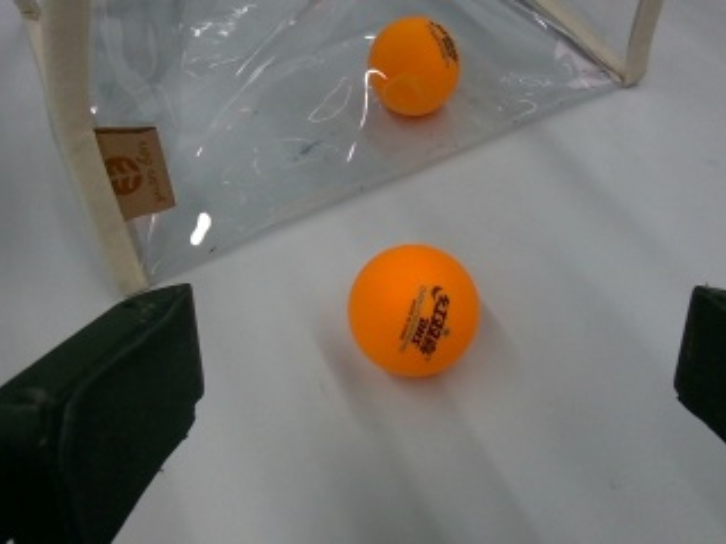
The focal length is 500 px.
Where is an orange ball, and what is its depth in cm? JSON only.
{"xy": [416, 304], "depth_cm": 13.3}
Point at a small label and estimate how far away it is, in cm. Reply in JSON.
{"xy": [130, 150], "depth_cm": 15.4}
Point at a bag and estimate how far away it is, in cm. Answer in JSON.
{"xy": [214, 85], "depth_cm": 24.2}
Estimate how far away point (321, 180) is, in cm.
20.7
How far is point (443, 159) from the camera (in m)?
0.214
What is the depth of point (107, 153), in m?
0.152
